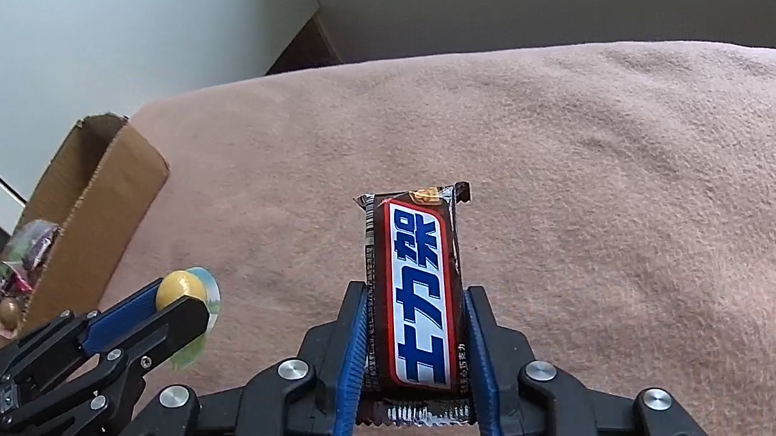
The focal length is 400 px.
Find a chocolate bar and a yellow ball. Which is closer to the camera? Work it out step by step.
Chocolate bar: pixel (417, 372), depth ≈ 9.5 cm
Yellow ball: pixel (179, 283), depth ≈ 15.4 cm
Comparison: 9.5 < 15.4
Answer: chocolate bar
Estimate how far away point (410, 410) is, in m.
0.094
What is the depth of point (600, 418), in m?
0.066
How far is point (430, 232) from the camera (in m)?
0.118
